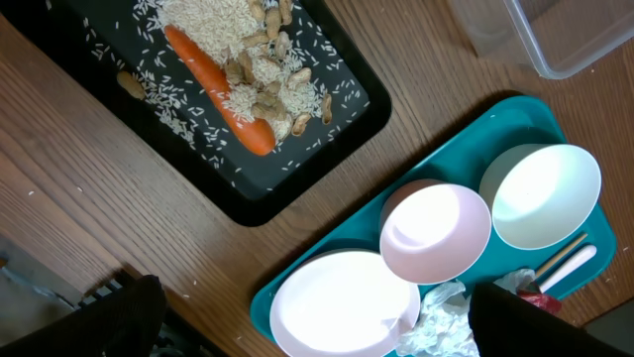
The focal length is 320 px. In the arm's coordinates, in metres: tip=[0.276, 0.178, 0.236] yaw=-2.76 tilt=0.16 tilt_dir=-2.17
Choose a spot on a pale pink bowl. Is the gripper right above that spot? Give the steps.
Pale pink bowl: at (434, 213)
Where the gripper would land: (284, 127)
Error right in the image ≈ 0.165 m
Error up in the image ≈ -0.100 m
Image right, in the arm's axes = (cos(yaw), sin(yaw)) = (cos(-2.76), sin(-2.76)) = (-0.928, -0.372)
Image up, in the arm's axes = (-sin(yaw), cos(yaw)) = (0.372, -0.928)
Move = error right × image right + error up × image up = 0.165 × (-0.928, -0.372) + (-0.100) × (0.372, -0.928) = (-0.190, 0.031) m
New position = tip + move = (0.276, 0.178) + (-0.190, 0.031) = (0.086, 0.209) m
Distance to move = √((-0.190)² + 0.031²) = 0.193 m
Lined up (within 0.02 m)? 0.193 ≥ 0.02, so no
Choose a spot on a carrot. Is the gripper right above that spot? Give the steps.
Carrot: at (254, 133)
Where the gripper would land: (284, 127)
Error right in the image ≈ -0.028 m
Error up in the image ≈ -0.001 m
Image right, in the arm's axes = (cos(yaw), sin(yaw)) = (cos(-2.76), sin(-2.76)) = (-0.928, -0.372)
Image up, in the arm's axes = (-sin(yaw), cos(yaw)) = (0.372, -0.928)
Move = error right × image right + error up × image up = -0.028 × (-0.928, -0.372) + (-0.001) × (0.372, -0.928) = (0.026, 0.011) m
New position = tip + move = (0.276, 0.178) + (0.026, 0.011) = (0.302, 0.189) m
Distance to move = √(0.026² + 0.011²) = 0.028 m
Lined up (within 0.02 m)? 0.028 ≥ 0.02, so no
